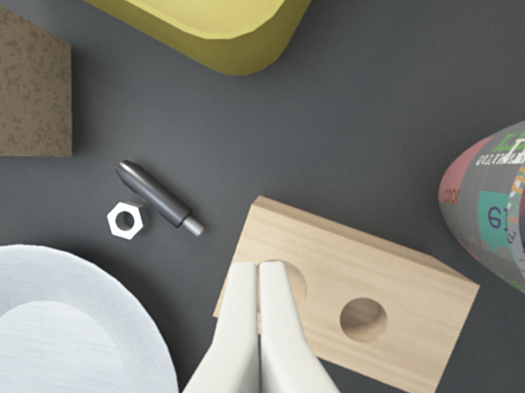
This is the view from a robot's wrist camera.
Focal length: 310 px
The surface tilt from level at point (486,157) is 85°.
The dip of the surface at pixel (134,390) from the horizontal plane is 28°.
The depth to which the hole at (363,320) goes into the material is 0.012 meters.
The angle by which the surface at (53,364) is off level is 0°.
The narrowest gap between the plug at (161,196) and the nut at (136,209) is 0.004 meters.
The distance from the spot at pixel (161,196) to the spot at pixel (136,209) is 0.016 meters.
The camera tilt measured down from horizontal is 83°.
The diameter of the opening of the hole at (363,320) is 0.017 meters.
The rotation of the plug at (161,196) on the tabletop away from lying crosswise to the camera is 39°.
